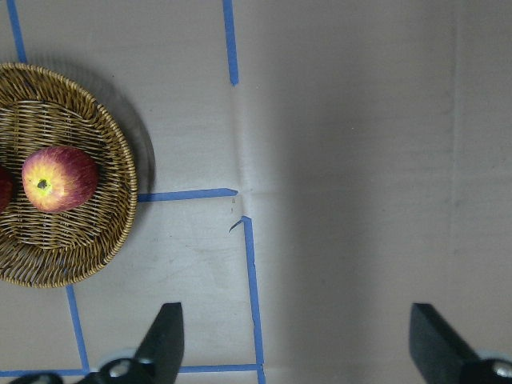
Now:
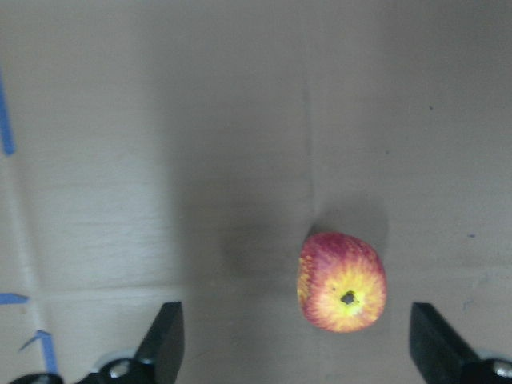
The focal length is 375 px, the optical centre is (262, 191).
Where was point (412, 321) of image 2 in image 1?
on the gripper
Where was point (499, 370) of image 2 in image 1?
on the gripper
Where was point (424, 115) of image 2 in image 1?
out of view
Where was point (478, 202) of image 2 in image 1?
out of view
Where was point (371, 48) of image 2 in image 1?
out of view
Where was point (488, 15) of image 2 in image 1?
out of view
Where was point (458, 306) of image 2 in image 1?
out of view
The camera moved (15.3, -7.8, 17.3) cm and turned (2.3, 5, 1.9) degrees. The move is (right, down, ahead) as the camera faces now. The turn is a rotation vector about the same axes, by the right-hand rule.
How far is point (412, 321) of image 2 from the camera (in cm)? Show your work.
In image 1: it moves with the camera, so can't triangulate
Depth by eye: about 13.3 cm
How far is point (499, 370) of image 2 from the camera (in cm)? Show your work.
In image 1: it moves with the camera, so can't triangulate
Depth by eye: about 9.4 cm
